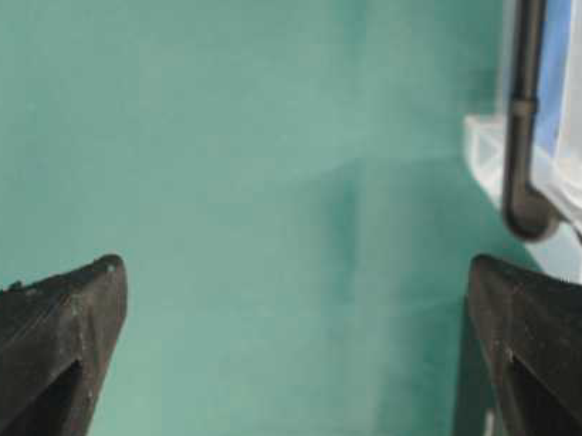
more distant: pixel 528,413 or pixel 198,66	Pixel 198,66.
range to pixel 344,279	43 centimetres.
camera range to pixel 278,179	41 centimetres.
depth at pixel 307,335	44 centimetres.
